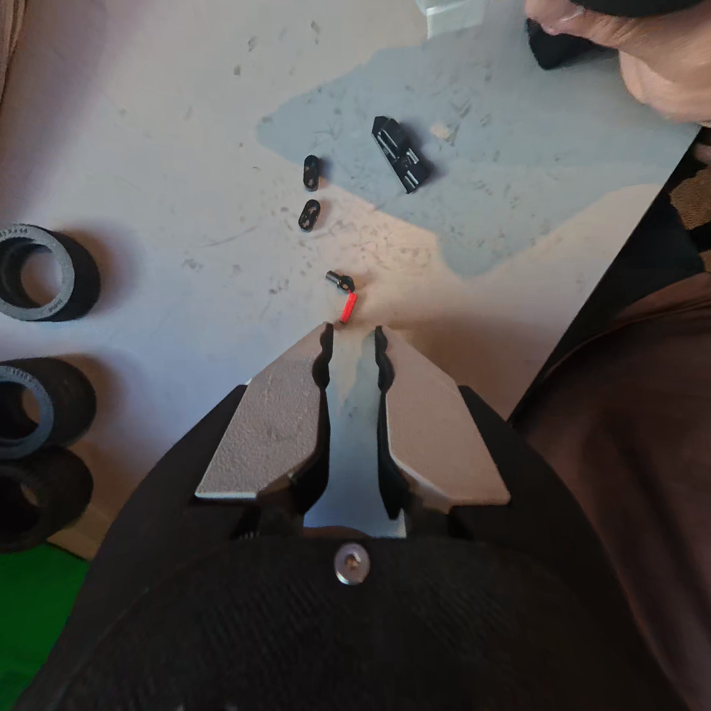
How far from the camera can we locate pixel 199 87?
0.142 meters

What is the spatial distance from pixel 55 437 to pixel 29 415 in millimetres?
30

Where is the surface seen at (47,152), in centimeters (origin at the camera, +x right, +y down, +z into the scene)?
(-14.5, -9.5, 14.0)

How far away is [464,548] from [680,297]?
332mm

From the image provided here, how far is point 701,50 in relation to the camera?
3.64 inches

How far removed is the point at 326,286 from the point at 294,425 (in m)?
0.092

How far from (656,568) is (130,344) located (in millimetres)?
295

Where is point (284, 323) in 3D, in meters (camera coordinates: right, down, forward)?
(-0.037, -0.016, 0.155)

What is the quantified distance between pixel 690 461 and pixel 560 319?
3.94 inches

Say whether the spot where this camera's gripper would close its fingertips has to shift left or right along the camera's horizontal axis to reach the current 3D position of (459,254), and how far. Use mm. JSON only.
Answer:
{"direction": "right", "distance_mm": 55}

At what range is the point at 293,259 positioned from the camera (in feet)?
0.499

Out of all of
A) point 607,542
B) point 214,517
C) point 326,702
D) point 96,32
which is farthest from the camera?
point 607,542

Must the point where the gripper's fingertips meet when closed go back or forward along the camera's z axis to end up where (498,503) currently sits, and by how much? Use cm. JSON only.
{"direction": "back", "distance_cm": 9.0}

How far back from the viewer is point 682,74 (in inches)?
4.00

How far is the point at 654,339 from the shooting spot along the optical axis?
0.206 m

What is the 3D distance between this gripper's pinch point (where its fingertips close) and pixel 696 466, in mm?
192

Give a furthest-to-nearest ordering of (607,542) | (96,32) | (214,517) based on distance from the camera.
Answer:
(607,542), (96,32), (214,517)

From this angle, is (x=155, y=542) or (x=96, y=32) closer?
(x=155, y=542)

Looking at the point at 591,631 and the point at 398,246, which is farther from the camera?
the point at 398,246

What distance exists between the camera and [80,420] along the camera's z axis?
0.145 meters

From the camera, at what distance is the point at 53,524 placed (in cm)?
13.7

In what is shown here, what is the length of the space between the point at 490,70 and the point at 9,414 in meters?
0.288

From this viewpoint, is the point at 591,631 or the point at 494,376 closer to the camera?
the point at 591,631

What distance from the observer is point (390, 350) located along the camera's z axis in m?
0.112

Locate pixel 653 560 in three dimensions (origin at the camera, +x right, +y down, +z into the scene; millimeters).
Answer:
(157, 108, 157)

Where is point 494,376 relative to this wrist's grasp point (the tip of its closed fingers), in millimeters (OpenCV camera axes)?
(77, 27, 12)

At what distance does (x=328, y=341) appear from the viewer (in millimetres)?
122
